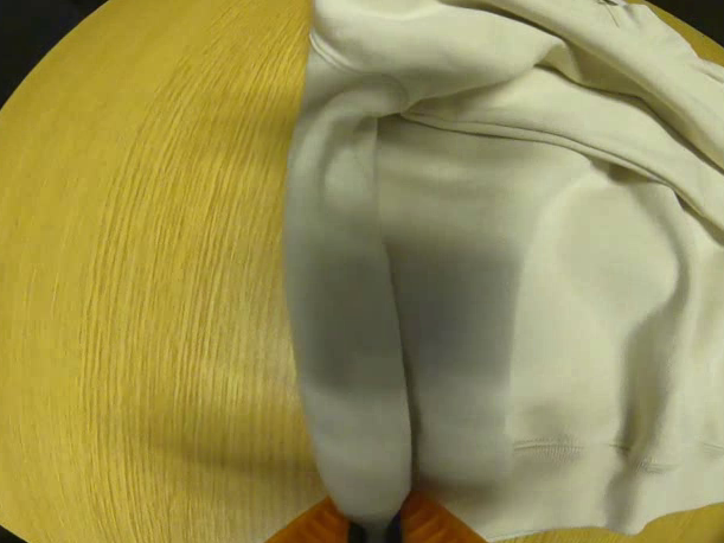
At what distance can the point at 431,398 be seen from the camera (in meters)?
0.13

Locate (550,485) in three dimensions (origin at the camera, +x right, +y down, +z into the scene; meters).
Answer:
(0.085, 0.104, 0.127)

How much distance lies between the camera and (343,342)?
0.13 m

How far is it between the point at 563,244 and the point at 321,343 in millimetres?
108

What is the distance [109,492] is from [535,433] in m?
0.24

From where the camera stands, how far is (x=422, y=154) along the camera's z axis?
14.9 cm

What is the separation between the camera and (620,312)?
0.14m

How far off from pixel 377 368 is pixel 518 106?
14.0 centimetres

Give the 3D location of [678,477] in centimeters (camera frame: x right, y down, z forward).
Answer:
(16.7, 11.1, 11.6)

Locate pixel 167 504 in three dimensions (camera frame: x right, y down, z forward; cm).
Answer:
(-11.3, 14.0, 15.3)

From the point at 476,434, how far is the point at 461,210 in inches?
3.86

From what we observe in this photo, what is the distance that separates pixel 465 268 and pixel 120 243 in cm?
16.6

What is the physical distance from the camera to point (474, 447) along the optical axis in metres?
0.13

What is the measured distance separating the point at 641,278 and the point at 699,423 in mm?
98

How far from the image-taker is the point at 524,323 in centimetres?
13.5

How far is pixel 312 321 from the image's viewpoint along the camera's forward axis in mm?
130

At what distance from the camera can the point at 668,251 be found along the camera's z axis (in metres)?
0.14

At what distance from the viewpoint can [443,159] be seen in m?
0.15
